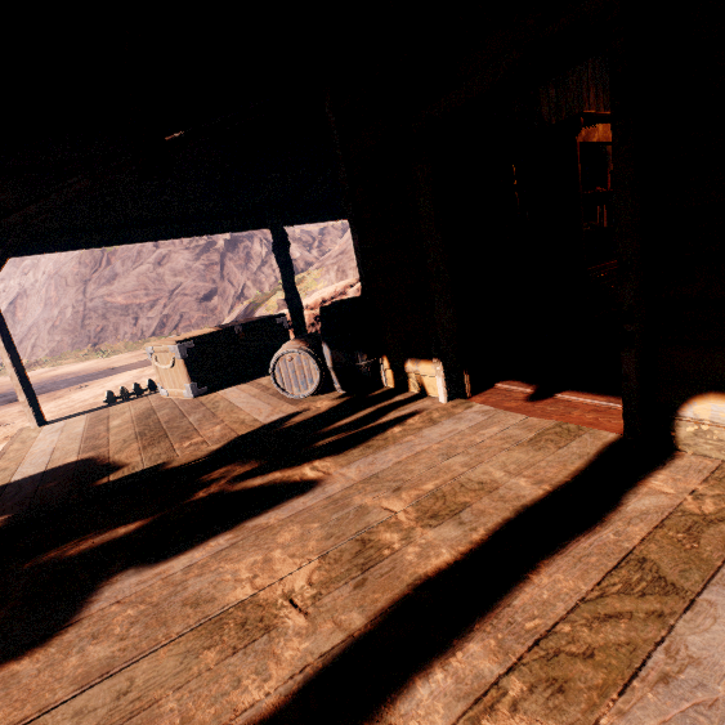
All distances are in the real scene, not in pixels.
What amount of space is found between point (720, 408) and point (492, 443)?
4.09ft

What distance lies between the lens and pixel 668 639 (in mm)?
1231

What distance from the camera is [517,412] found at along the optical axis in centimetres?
324

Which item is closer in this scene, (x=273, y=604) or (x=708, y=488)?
(x=273, y=604)

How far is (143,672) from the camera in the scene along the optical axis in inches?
60.8

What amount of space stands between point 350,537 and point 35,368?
34.1 meters

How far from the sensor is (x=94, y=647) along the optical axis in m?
1.74

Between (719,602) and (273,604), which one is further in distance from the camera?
(273,604)

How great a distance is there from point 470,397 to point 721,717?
9.37 feet

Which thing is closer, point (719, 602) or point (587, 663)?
point (587, 663)

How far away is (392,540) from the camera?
1987 mm

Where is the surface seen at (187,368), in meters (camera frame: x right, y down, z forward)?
(-2.47, 0.11, 5.97)

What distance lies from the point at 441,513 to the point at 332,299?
1086cm

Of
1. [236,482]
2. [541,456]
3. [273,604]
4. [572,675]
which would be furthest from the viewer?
[236,482]

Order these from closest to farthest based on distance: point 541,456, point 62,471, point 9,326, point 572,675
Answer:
point 572,675
point 541,456
point 62,471
point 9,326

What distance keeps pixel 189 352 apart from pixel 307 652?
5218mm

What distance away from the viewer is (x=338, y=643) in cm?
148

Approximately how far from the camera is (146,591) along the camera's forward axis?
203cm

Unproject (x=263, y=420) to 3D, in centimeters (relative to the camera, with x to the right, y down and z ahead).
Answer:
(-103, 62, 435)

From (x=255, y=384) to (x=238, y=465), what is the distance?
9.79 ft

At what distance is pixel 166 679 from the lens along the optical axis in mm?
1494

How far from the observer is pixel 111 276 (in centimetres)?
3648

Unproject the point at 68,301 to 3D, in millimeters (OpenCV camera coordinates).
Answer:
(-24942, -5065, 36497)
